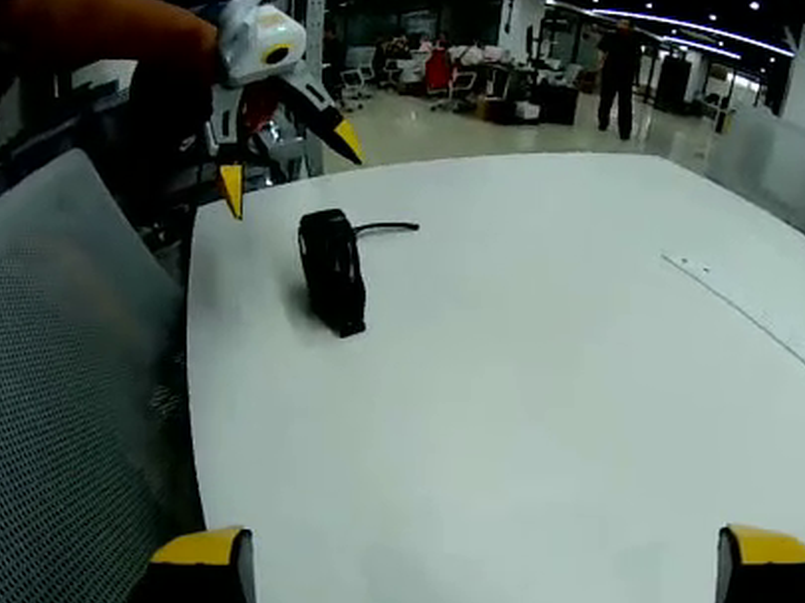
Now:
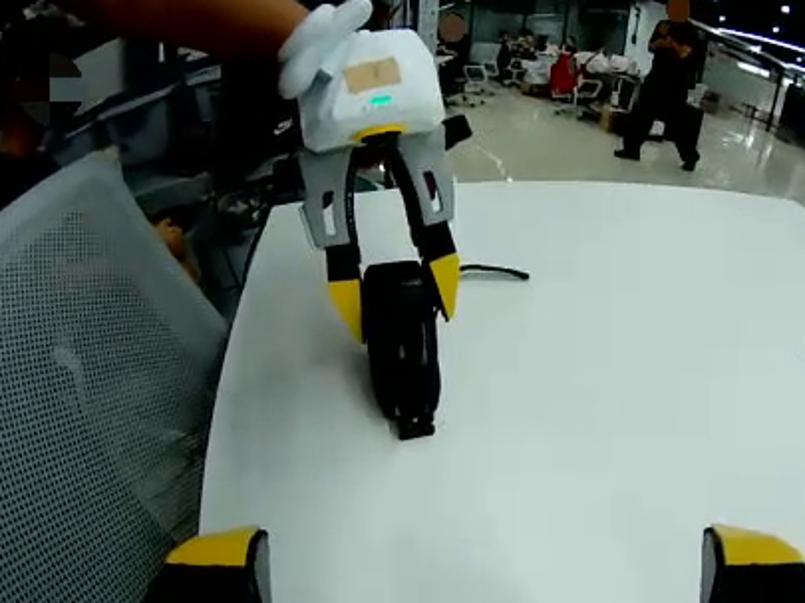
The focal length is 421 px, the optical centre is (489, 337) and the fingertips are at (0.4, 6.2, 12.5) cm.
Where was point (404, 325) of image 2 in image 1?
[336, 246]
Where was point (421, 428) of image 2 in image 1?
[355, 327]
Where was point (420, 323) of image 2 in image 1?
[346, 243]
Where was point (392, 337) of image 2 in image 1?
[328, 259]
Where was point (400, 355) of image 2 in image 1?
[335, 268]
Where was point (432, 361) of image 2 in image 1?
[357, 277]
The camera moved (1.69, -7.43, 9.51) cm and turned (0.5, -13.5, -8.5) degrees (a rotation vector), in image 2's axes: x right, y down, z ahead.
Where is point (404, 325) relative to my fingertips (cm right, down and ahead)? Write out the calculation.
Match in image 1: (336, 246)
Lens distortion: too large to triangulate
Depth by eye ≈ 25.0 cm
Right of the camera = (x - centre x) × depth / focal length = (404 - 489) × 25.0 / 421 = -5.0 cm
Down from the camera = (y - centre y) × depth / focal length = (325 - 337) × 25.0 / 421 = -0.7 cm
Offset = (right, down, depth) - fingertips = (-5.0, -0.7, 25.0) - (0.4, 6.2, 12.5) = (-5.4, -6.9, 12.5) cm
Between the fingers? no
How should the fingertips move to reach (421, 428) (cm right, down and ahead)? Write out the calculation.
Match in image 1: (355, 327)
Lens distortion: small
Without the rotation = (355, 327) rotated by (-0.5, 13.5, 8.5) degrees = (461, 319)
Parallax in y = 319 - 428 = -109 px
Pixels from centre = 319 - 337 = -18 px
Depth = (focal length × move down - pixels from centre × move ahead) / parallax = (421 × (-7.43) - (-18) × 9.51) / (-109) = (-3128.03 - (-171.18)) / (-109) = -2956.85 / (-109) = 27.1 cm
Right of the camera ≈ -4.5 cm
Down from the camera ≈ 6.0 cm
Offset = (right, down, depth) - fingertips = (-4.5, 6.0, 27.1) - (0.4, 6.2, 12.5) = (-4.9, -0.2, 14.6) cm
Between the fingers? no
